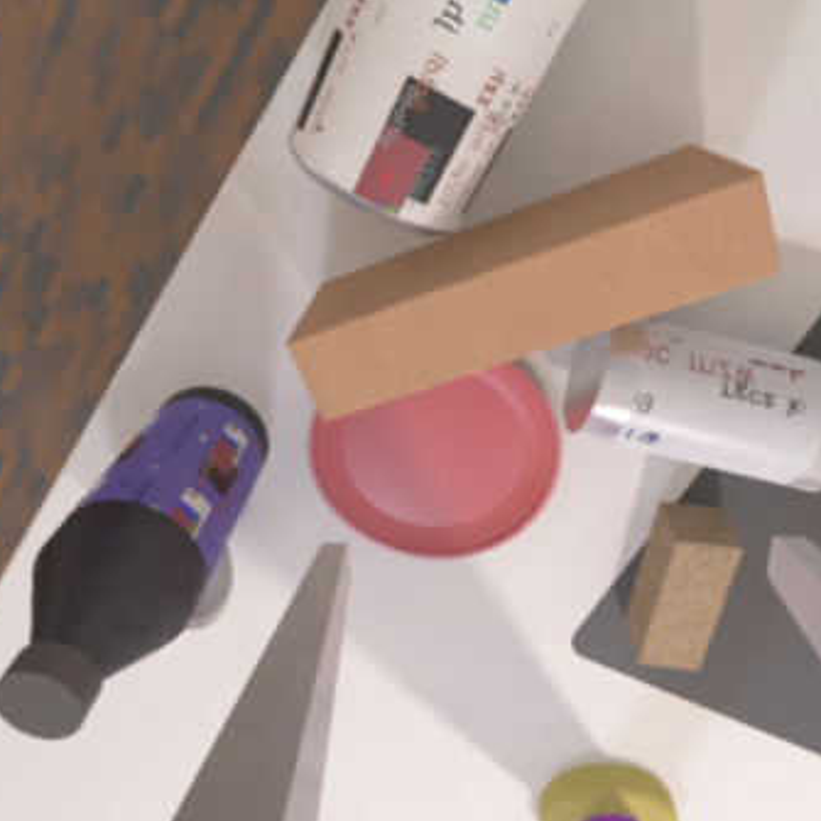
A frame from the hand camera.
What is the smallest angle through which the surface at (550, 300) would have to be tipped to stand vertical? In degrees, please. About 90°
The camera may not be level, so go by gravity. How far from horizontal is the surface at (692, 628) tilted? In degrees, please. About 0°
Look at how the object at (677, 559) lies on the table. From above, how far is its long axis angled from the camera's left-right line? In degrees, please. About 85°
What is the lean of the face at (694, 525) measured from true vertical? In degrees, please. About 0°
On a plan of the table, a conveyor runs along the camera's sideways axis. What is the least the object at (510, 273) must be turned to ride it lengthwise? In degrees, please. About 21°
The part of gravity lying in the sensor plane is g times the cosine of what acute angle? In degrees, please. About 63°
